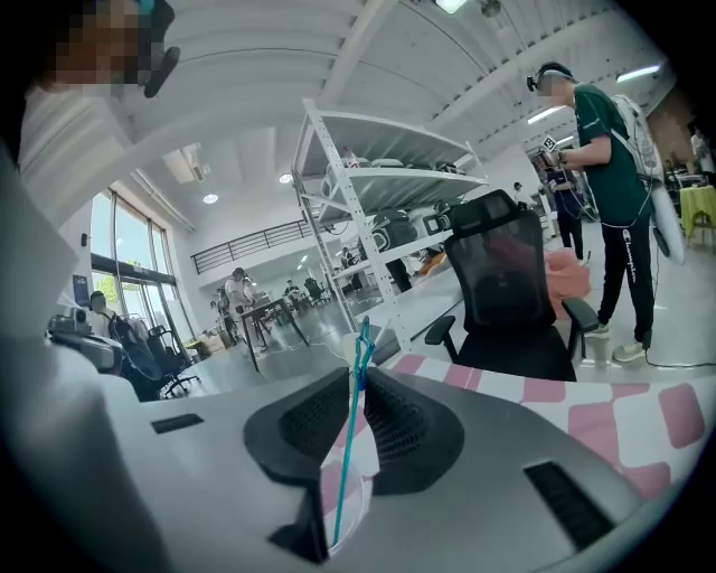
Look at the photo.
Assess if the spot at pixel (471, 383) is at a larger distance from the camera than the spot at pixel (467, 325). Answer in JSON.
Answer:
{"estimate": false}
Can you see whether the spot at pixel (405, 303) or the spot at pixel (217, 238) is farther from the camera? Answer in JSON.
Answer:
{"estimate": "spot at pixel (217, 238)"}
What's the camera depth reading for the spot at pixel (283, 319)? (Unit: metres) Answer in JSON.
Answer:
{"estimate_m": 4.802}
Nearer to camera: the spot at pixel (367, 249), or the spot at pixel (426, 309)? Answer in JSON.
Answer:
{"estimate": "spot at pixel (367, 249)"}
From the spot at pixel (471, 383), how far is the spot at pixel (217, 238)? (Unit: metres) Answer in JSON.
Answer:
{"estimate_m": 7.947}
